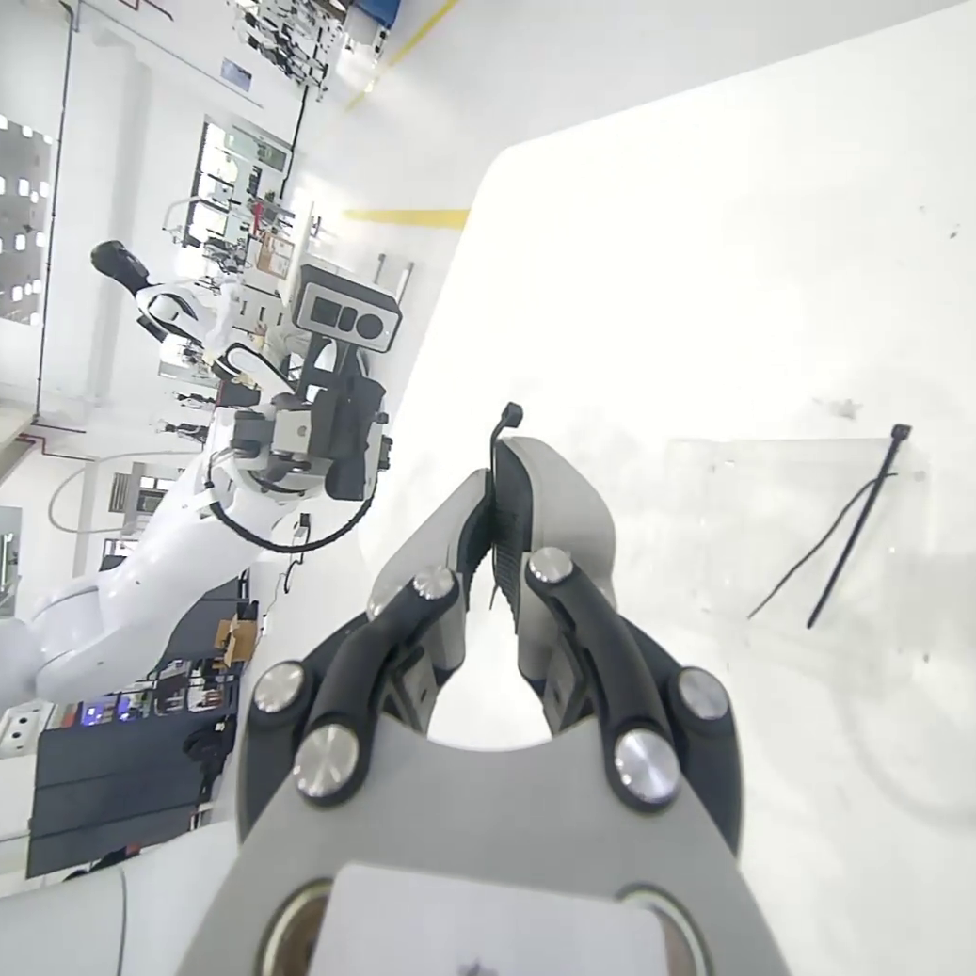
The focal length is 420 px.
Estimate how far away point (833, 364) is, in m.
0.203
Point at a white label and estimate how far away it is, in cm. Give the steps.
Position in the image: (393, 933)
Edge pixels: (322, 928), (661, 928)
Span in the image = 661 - 322 = 339 px
Actual span ≈ 3.8 cm
Depth = focal length · actual span / span in the image = 420 · 3.8 / 339 = 4.7 cm
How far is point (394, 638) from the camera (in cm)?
7.5
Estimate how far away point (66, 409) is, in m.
5.733
